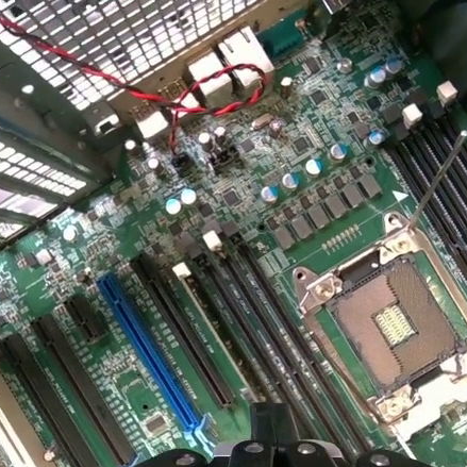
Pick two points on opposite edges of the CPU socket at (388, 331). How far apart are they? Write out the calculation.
Actual span ~ 7.8 cm
Endpoints: (332, 365), (459, 290)
Span in the image = sqrt((459 - 332)**2 + (365 - 290)**2) = 147 px
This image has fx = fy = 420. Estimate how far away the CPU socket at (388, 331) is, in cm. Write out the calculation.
Depth = focal length * actual span / span in the image = 420 * 7.8 / 147 = 22.3 cm
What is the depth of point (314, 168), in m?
0.212
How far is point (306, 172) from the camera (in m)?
0.220
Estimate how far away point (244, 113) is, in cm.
22.2
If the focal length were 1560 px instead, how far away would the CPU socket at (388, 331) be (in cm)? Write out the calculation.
Depth = focal length * actual span / span in the image = 1560 * 7.8 / 147 = 82.8 cm
